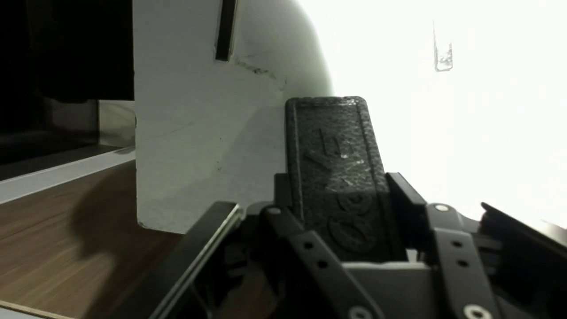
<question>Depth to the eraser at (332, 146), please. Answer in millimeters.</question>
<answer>168</answer>
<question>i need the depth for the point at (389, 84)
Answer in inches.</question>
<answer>8</answer>
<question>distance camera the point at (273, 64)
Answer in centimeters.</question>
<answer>23</answer>
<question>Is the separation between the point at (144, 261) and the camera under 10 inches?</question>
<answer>no</answer>
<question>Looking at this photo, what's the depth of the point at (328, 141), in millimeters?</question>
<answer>170</answer>
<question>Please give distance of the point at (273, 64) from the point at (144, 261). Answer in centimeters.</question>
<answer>40</answer>
